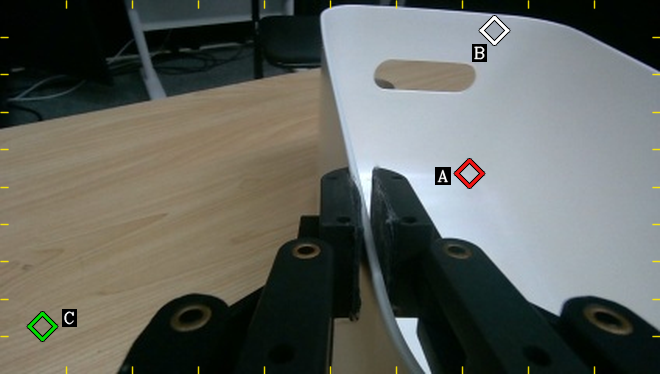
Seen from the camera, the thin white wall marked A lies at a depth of 12 in.
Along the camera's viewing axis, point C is 8 in out.
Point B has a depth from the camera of 10 in.
